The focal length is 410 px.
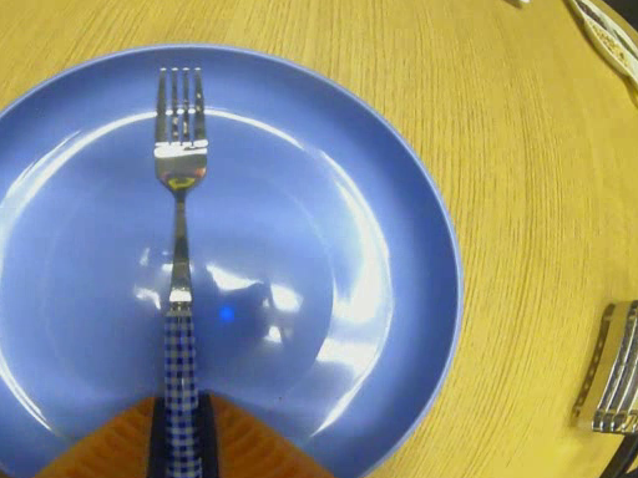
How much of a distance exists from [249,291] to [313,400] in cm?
5.5

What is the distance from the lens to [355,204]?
0.168 meters

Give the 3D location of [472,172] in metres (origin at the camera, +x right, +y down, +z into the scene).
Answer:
(0.084, -0.039, 0.205)

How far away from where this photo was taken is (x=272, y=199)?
160 mm

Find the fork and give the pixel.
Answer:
(181, 152)

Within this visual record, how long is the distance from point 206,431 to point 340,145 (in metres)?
0.134

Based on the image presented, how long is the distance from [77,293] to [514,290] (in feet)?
0.671

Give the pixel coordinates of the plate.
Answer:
(76, 278)

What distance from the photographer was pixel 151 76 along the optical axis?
0.141 m

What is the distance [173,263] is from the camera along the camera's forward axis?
0.460 ft

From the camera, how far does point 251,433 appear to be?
109 millimetres

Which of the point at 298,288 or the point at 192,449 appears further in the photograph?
the point at 298,288

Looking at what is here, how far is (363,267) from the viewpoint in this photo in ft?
0.538

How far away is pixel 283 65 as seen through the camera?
0.152 meters

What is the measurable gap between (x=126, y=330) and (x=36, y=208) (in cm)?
6.4

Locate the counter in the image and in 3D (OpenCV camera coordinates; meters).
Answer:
(374, 29), at (0.043, -0.138, 0.211)

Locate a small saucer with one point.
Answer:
(613, 45)

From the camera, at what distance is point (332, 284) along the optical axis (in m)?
0.160

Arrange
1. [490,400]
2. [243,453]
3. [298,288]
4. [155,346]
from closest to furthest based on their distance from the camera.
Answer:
[243,453] < [155,346] < [298,288] < [490,400]

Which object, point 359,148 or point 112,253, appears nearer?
point 112,253

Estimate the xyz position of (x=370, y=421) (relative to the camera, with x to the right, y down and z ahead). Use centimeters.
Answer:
(2.5, 7.8, 14.3)
